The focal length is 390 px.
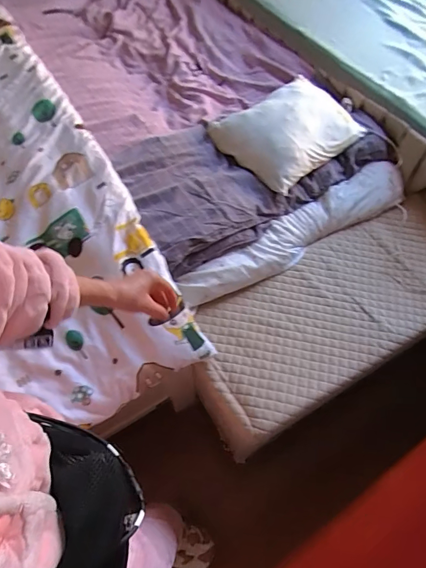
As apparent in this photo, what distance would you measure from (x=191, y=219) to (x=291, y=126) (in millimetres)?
418

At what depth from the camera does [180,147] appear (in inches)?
45.57

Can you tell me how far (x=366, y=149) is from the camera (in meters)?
1.177

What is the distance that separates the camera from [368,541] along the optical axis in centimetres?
54.9

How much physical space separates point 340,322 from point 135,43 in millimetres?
1207

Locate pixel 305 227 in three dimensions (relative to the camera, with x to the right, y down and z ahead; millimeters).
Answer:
(263, -158, 1119)

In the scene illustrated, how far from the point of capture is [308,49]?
1.421m

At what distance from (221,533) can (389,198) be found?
109.8 cm

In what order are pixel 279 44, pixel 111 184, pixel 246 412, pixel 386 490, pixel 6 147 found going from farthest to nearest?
1. pixel 279 44
2. pixel 6 147
3. pixel 111 184
4. pixel 246 412
5. pixel 386 490

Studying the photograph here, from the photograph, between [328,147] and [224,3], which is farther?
[224,3]

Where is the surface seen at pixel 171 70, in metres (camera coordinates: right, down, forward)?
(-0.137, -0.718, 1.386)

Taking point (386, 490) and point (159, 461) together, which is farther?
point (159, 461)

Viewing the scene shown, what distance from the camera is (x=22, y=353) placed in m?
0.816

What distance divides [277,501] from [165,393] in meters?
0.470

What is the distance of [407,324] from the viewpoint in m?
0.991

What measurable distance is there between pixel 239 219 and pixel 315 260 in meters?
0.248

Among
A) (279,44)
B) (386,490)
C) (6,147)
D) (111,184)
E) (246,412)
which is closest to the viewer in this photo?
(386,490)

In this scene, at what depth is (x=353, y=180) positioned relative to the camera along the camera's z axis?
3.847 ft

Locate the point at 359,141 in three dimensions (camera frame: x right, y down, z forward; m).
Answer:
(0.430, -0.414, 1.169)

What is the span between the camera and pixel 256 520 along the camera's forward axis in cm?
110.7

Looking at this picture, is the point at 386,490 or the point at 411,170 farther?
the point at 411,170

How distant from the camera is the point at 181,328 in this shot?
34.56 inches

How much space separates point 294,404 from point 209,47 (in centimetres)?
125.6
